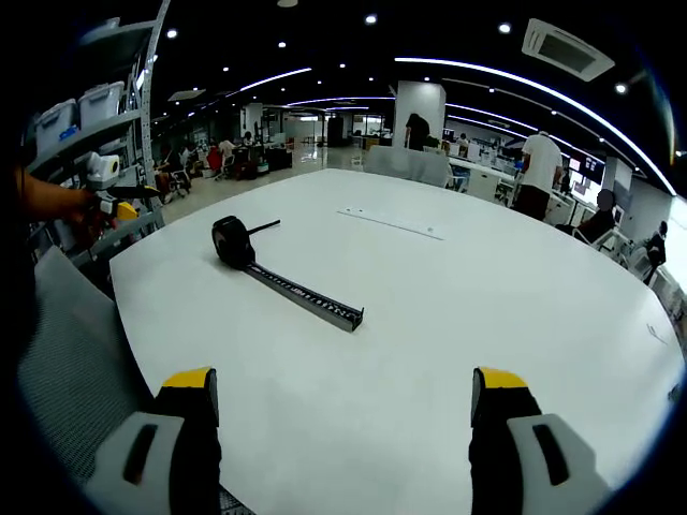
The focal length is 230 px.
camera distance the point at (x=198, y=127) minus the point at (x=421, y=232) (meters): 3.91
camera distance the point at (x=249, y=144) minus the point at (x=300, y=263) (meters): 3.90
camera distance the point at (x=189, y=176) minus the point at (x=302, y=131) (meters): -1.41
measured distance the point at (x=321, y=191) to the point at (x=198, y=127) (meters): 6.52
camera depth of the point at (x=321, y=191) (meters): 0.81
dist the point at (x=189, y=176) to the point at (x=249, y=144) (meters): 1.61
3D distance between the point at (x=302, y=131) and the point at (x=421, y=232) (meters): 6.26
